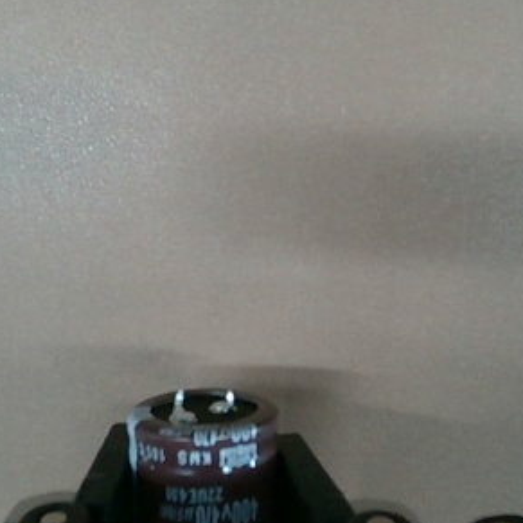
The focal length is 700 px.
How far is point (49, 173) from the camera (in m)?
0.177
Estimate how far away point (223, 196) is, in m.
0.174
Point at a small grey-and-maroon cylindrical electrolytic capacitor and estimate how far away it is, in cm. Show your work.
Location: (202, 444)
Edges: (137, 520), (275, 520)
Apparent span = 275 - 137 = 138 px
Actual span: about 2.7 cm
Depth = focal length * actual span / apparent span = 700 * 2.7 / 138 = 13.7 cm
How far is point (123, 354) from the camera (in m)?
0.179
